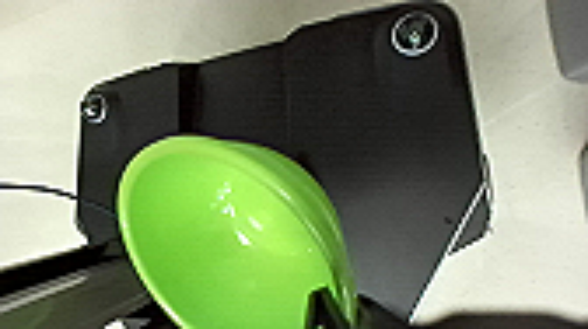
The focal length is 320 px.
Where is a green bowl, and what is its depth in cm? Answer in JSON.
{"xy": [222, 239], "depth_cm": 18.7}
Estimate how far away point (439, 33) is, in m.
0.390
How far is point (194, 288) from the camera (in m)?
0.173
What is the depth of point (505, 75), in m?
0.611
